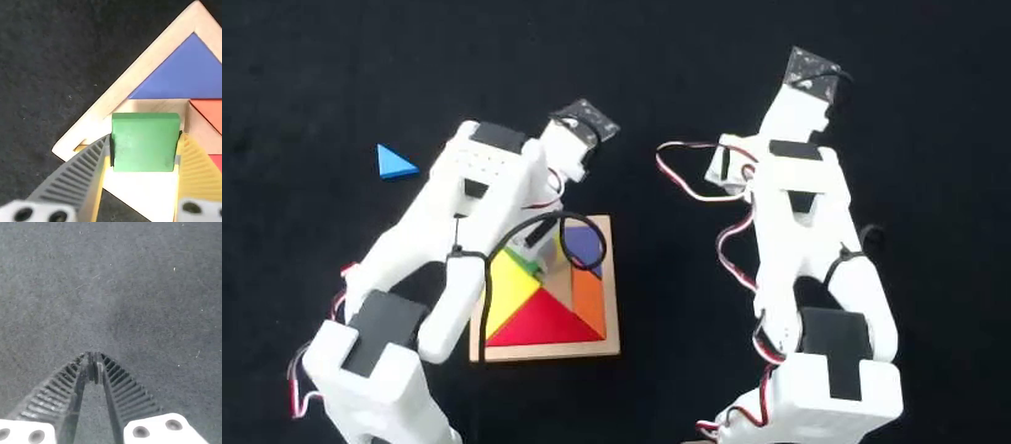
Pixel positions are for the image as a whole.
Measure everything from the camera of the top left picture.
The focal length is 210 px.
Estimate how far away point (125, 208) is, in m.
0.17
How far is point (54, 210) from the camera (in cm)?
7.1
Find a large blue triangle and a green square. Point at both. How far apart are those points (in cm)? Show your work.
Large blue triangle: pixel (191, 69), depth ~ 11.2 cm
Green square: pixel (144, 140), depth ~ 11.1 cm
Offset across the image ~ 4.5 cm
Depth offset = 11.2 - 11.1 = 0.1 cm
Distance = sqrt(offset across the image**2 + depth offset**2) = sqrt(4.5**2 + 0.1**2) = 4.5 cm
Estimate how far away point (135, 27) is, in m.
0.11
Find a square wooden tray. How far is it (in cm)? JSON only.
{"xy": [158, 53], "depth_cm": 10.9}
